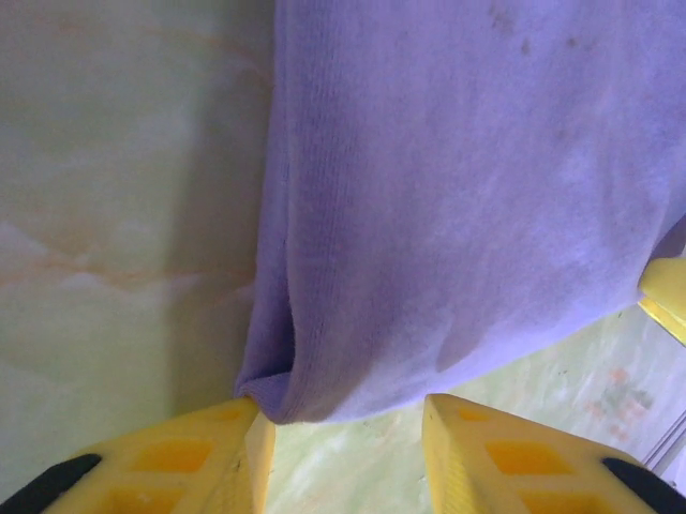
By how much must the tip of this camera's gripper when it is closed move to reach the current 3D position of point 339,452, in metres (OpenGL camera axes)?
(-0.002, -0.025, -0.022)

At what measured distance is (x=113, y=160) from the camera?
0.212ft

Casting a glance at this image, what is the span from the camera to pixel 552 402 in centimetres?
21.1

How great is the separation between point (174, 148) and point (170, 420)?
0.158 feet

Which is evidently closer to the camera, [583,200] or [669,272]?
[583,200]

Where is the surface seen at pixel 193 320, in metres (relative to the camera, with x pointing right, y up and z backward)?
(-0.028, -0.012, -0.080)

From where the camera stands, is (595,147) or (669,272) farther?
(669,272)

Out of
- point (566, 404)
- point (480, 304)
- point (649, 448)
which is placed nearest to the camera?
point (480, 304)

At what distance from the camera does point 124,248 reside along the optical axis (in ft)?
0.23

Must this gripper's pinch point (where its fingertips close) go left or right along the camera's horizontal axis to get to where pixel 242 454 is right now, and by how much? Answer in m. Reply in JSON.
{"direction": "left", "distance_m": 0.018}

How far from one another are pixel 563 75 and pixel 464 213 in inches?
1.99

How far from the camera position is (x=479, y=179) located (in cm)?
10.6

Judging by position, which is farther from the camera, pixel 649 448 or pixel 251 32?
pixel 649 448

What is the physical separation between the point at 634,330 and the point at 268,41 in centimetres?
29.1

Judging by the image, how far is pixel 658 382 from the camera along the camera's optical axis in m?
0.36

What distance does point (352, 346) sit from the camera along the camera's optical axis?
90 mm

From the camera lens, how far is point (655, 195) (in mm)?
162

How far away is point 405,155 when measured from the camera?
89mm

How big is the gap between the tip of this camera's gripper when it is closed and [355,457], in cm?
4.0

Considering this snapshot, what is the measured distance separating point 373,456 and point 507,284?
0.217ft

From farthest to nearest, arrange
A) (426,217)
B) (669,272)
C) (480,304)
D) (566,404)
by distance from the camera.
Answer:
(566,404), (669,272), (480,304), (426,217)

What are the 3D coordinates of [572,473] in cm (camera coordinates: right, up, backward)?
(3.3, -3.1, -6.0)

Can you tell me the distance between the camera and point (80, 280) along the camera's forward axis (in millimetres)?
66

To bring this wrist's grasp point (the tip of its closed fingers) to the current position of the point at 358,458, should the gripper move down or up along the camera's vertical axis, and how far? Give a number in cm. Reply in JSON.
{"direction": "down", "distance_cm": 3.0}

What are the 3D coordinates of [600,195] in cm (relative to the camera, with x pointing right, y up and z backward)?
(8.7, 2.1, -14.1)

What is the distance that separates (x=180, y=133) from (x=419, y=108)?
0.05 metres

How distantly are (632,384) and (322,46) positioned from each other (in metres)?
0.34
